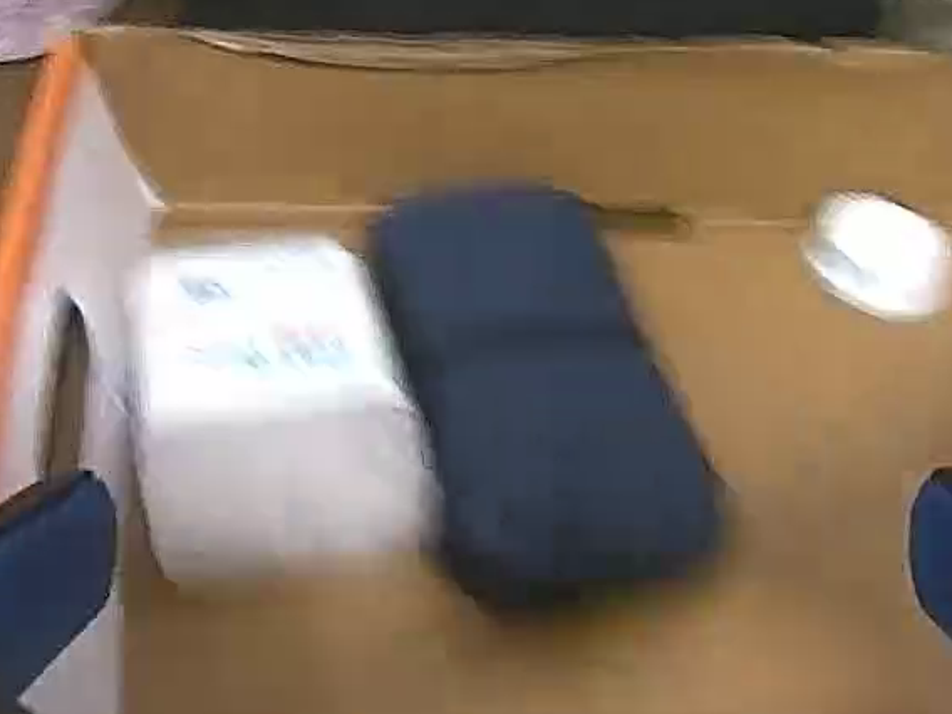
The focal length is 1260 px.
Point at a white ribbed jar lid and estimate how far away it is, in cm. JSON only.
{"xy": [882, 250], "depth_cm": 38.9}
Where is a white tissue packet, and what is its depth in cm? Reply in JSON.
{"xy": [267, 388], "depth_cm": 28.3}
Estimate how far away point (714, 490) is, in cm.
29.7
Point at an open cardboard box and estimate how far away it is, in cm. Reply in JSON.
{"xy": [121, 126], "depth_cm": 35.3}
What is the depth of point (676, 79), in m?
0.372
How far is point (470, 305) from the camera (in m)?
0.331
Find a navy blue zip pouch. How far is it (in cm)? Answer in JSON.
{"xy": [543, 388], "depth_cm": 30.9}
